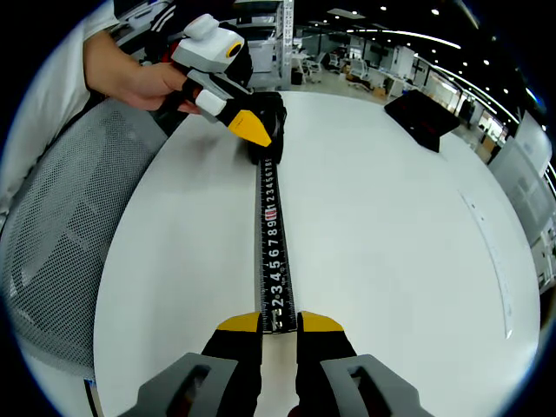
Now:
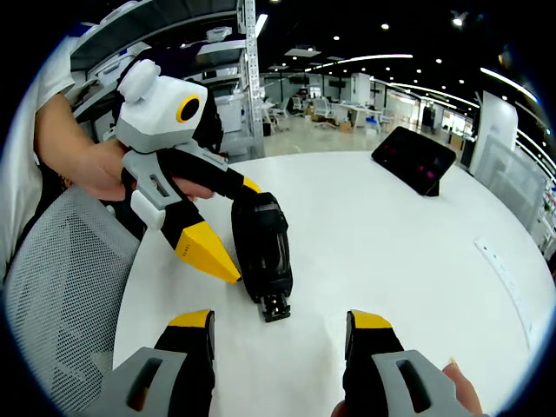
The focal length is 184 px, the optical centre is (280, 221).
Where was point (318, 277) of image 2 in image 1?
[306, 163]
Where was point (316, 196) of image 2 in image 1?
[322, 120]
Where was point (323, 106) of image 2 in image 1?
[360, 68]
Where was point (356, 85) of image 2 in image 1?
[398, 57]
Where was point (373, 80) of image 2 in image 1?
[417, 57]
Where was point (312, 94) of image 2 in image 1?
[351, 54]
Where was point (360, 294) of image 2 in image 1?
[338, 180]
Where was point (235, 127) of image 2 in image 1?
[265, 68]
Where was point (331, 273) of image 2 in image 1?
[318, 163]
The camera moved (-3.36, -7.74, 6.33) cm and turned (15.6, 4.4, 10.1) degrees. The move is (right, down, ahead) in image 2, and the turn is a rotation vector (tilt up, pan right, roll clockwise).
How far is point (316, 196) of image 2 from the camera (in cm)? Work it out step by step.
In image 1: (322, 120)
Lens distortion: too large to triangulate
Estimated depth ≈ 32.4 cm
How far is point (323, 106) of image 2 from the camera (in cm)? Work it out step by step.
In image 1: (360, 68)
Lens distortion: too large to triangulate
Estimated depth ≈ 398.2 cm
